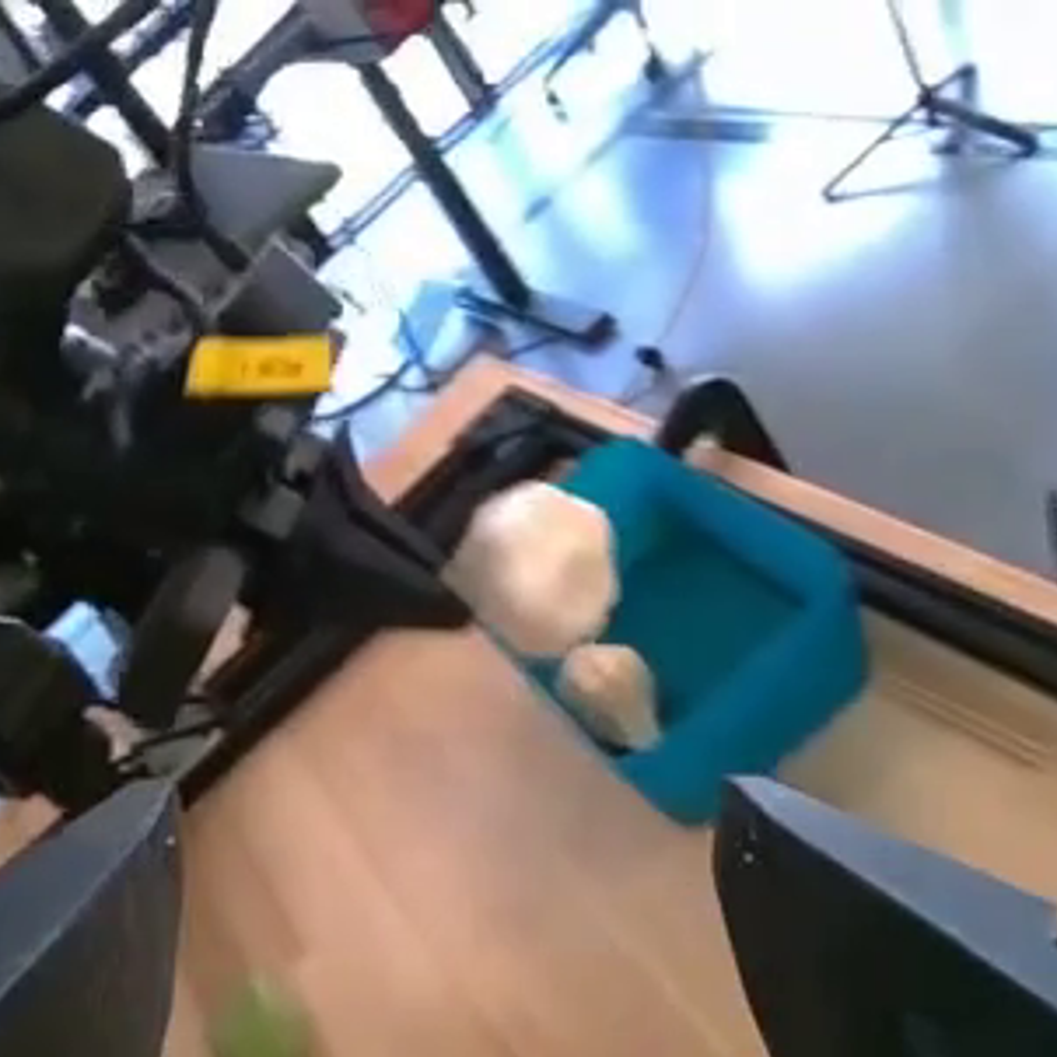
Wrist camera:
From the viewpoint of this photo, the green fruit near (260,1030) is 20.5 in away.
The estimated depth of the blue basket from the camera is 21.7 in.
The whitish garlic bulb near (603,684) has a width of 1.7 in.
The distance between the lens and the whitish garlic bulb near (603,684) is 20.4 in.
